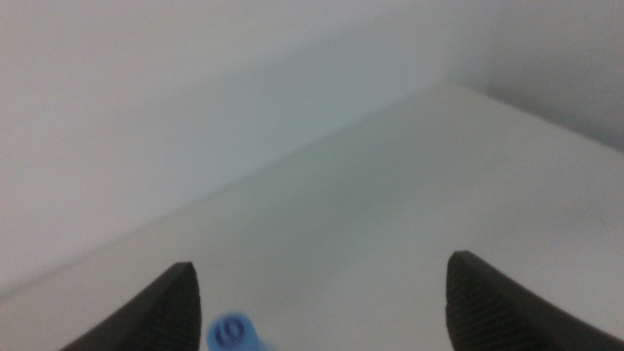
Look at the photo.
Input: How far from the camera would you say the blue cap at (231,334) is? Roughly is fine.
Output: Looks like 29cm.
Input: Tell me if pixel (586,259) is beyond 100cm from the camera. Write 1 for yes and 0 for no.
Output: 0
Input: Checking: how far is pixel (528,199) from my camera right now? Roughly is fine.
Output: It's 60cm away.
Input: How much depth separates pixel (568,148) from pixel (479,70)? Roughly is fine.
Output: Roughly 26cm.
Input: I want to know how far pixel (245,243) is from the camera. Roughly is fine.
Output: Roughly 59cm from the viewpoint.
Input: Can you tell how far pixel (315,103) is from the camera? Roughly is fine.
Output: 70cm, roughly.
Input: Can you tell how far pixel (577,84) is from the camera? Roughly is fine.
Output: About 78cm from the camera.
